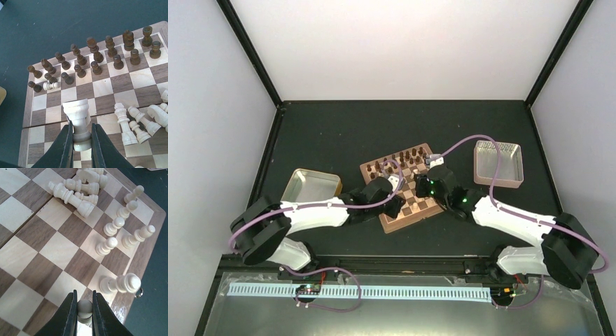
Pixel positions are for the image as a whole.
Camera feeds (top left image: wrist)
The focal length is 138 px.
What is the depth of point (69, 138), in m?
0.070
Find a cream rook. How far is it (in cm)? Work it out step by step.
Position in the image: (77, 111)
Edges: (74, 101), (83, 151)
Size in the image = sqrt((83 - 74)^2 + (151 - 101)^2) = 51 px
Real size ≈ 3.1 cm
Distance = focal length * real size / size in the image = 138 * 3.1 / 51 = 8.4 cm
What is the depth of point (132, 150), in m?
0.171
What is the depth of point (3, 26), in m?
0.529
